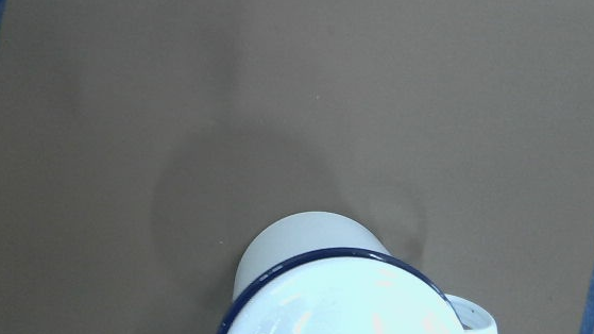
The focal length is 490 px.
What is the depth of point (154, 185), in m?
0.30
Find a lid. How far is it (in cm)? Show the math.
Location: (338, 310)
Edge pixels: (233, 306), (450, 306)
Size in the image = 450 − 233 = 217 px
Actual size ≈ 8.9 cm
Depth = focal length × actual size / size in the image = 490 × 8.9 / 217 = 20.1 cm
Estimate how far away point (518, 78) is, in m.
0.30
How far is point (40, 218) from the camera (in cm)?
29.8
